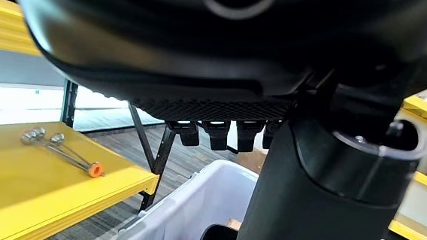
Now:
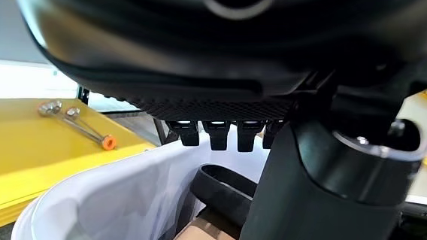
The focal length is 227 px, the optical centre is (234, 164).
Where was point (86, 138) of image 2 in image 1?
[72, 166]
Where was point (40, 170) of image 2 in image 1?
[22, 208]
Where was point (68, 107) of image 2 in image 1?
[52, 134]
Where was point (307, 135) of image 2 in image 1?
on the gripper
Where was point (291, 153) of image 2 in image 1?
on the gripper
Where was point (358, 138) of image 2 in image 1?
on the gripper
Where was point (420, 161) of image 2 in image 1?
on the gripper
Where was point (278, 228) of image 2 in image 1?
on the gripper
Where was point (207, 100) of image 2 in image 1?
on the gripper
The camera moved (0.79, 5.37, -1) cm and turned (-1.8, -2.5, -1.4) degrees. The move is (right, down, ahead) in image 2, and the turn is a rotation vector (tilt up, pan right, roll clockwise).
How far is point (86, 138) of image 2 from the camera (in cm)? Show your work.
Match in image 1: (72, 166)
Lens distortion: small
With the camera's turn undone = (72, 166) rotated by (1.8, 2.5, 1.4) degrees = (87, 155)
Disparity in y = 155 - 138 = 17 px
Pixels from centre = 155 - 164 = -9 px
Depth = (focal length · move down - pixels from centre · move ahead) / disparity = (227 · 5.37 - (-9) · (-1)) / 17 = (1218.99 - 9) / 17 = 1209.99 / 17 = 71.2 cm
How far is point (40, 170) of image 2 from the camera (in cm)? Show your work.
Match in image 1: (22, 208)
Lens distortion: small
With the camera's turn undone = (22, 208) rotated by (1.8, 2.5, 1.4) degrees = (40, 194)
Disparity in y = 194 - 170 = 24 px
Pixels from centre = 194 - 164 = 30 px
Depth = (focal length · move down - pixels from centre · move ahead) / disparity = (227 · 5.37 - 30 · (-1)) / 24 = (1218.99 - (-30)) / 24 = 1248.99 / 24 = 52.0 cm
